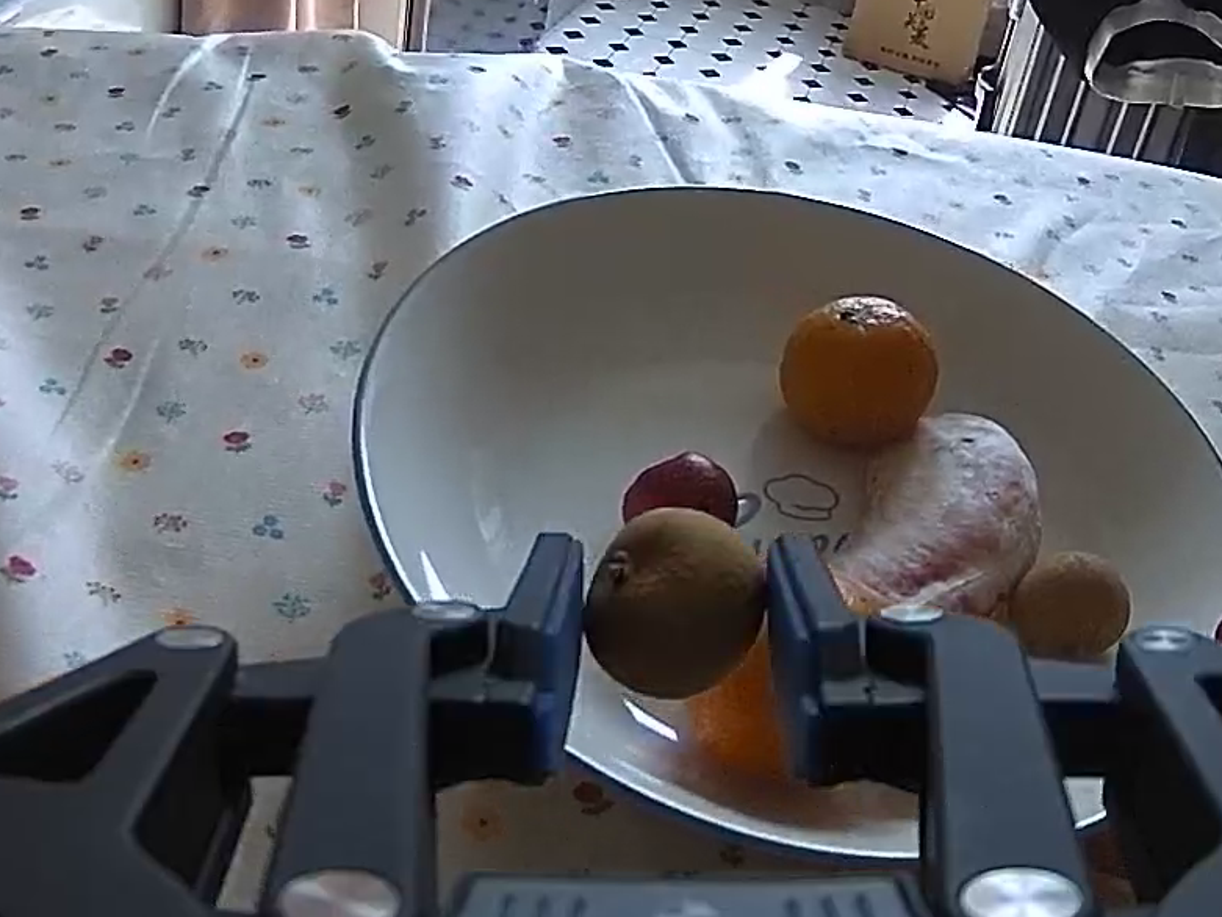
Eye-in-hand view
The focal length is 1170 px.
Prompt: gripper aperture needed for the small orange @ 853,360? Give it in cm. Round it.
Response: 4cm

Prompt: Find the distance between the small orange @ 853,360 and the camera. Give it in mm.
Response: 288mm

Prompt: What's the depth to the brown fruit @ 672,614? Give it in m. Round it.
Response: 0.13m

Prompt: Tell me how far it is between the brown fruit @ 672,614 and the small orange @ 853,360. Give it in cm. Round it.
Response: 16cm

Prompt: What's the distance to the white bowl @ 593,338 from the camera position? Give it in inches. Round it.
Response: 12in

